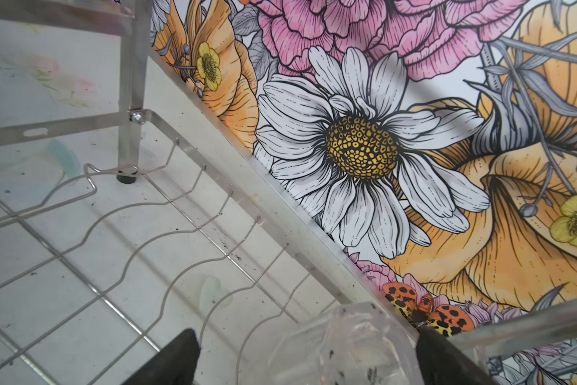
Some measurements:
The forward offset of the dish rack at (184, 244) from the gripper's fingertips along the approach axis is 13.5 centimetres.
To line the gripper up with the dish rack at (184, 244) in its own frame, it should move 12.7 centimetres to the left and 4.6 centimetres down.
